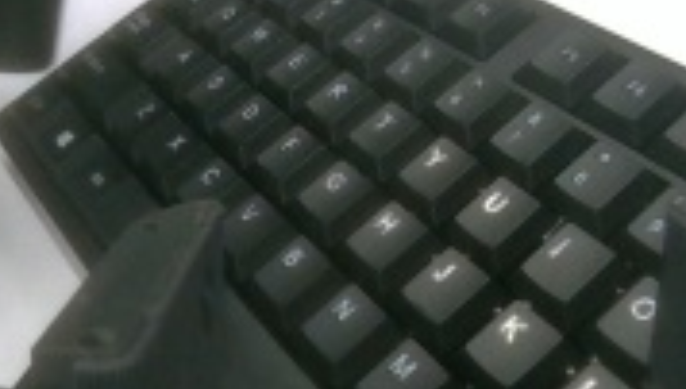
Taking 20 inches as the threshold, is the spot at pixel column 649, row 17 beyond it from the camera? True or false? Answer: False.
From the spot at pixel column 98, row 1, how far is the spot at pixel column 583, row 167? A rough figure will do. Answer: 9 inches.
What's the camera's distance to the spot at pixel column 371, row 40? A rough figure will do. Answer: 8 inches.
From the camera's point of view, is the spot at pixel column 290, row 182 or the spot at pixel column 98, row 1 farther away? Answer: The spot at pixel column 98, row 1.
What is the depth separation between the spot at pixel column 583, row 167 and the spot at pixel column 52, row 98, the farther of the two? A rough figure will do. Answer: 3 inches.
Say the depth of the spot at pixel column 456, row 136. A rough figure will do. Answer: 8 inches.
